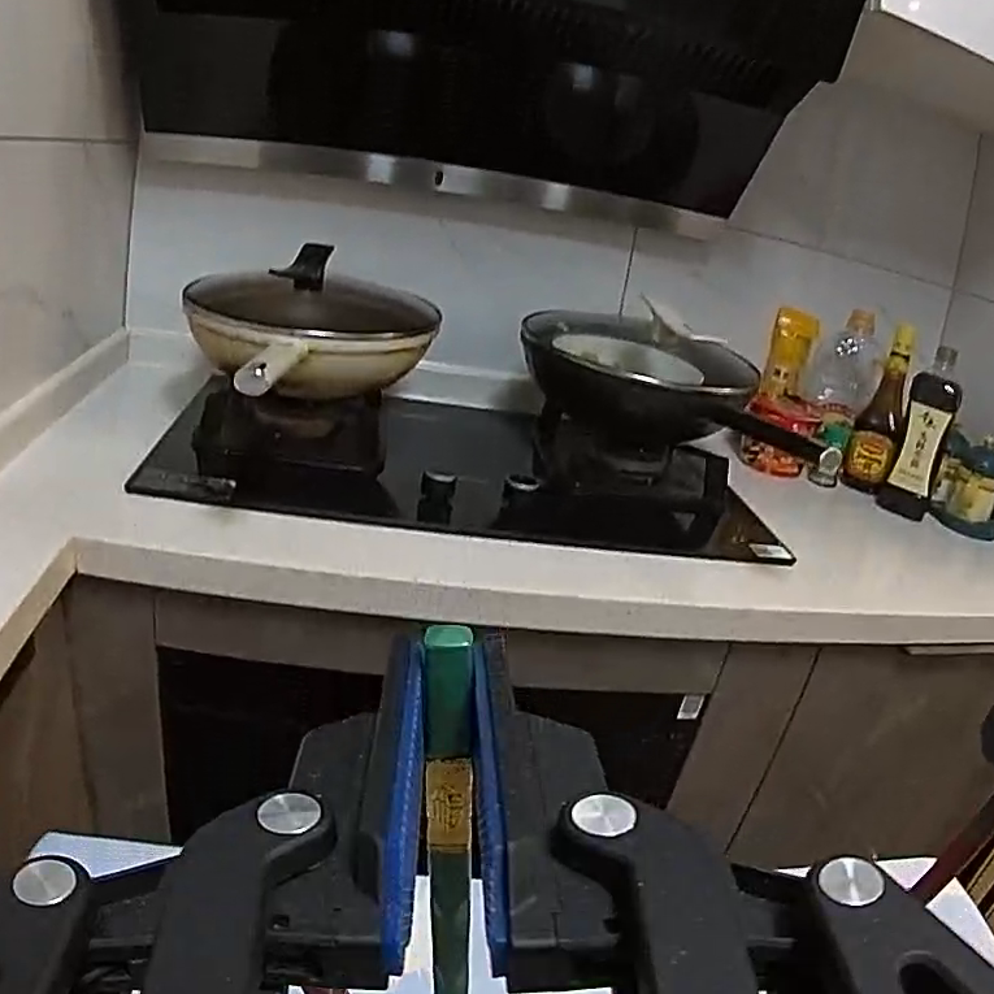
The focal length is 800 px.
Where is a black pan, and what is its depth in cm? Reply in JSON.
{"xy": [628, 400], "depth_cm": 91.8}
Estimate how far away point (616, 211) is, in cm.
114.4
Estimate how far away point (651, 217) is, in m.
1.154
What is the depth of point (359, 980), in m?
0.063
